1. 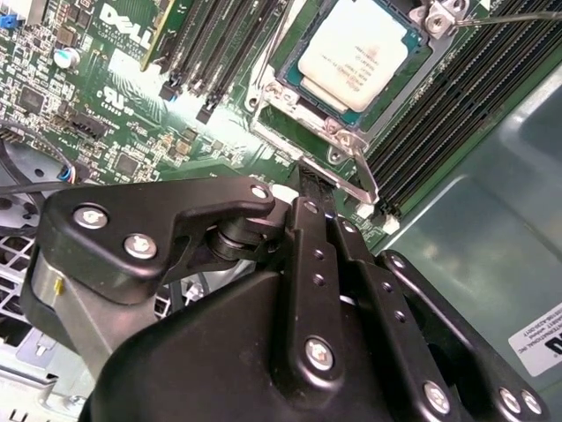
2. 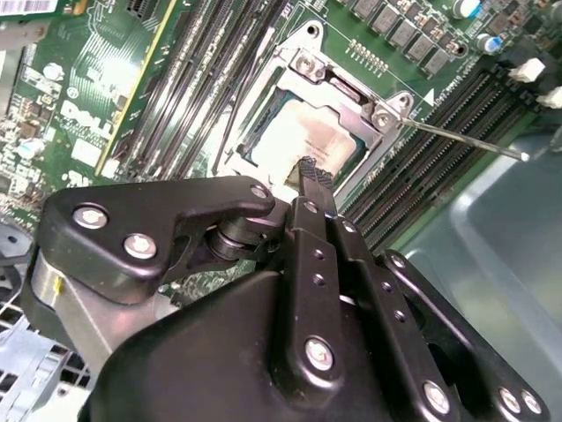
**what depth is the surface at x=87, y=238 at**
64 mm.

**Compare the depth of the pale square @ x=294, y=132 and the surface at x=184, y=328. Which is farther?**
The pale square @ x=294, y=132.

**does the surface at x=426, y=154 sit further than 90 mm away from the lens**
Yep.

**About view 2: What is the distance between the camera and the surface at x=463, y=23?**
154 mm.

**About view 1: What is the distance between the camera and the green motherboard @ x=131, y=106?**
190 mm.

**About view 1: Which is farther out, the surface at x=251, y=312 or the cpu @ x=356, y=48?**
The cpu @ x=356, y=48.

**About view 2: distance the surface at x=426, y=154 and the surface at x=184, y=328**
161 mm.

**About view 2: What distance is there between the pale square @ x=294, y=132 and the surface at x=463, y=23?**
89 mm.

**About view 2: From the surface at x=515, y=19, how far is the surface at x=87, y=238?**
187 mm.

